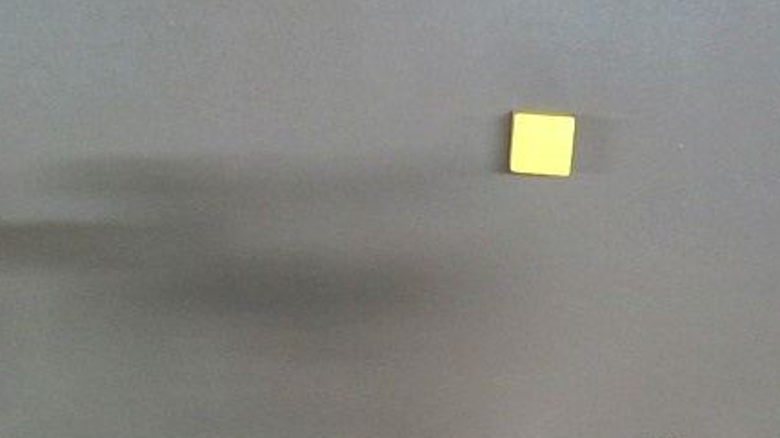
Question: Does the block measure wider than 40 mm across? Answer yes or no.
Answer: yes

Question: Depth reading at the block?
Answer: 581 mm

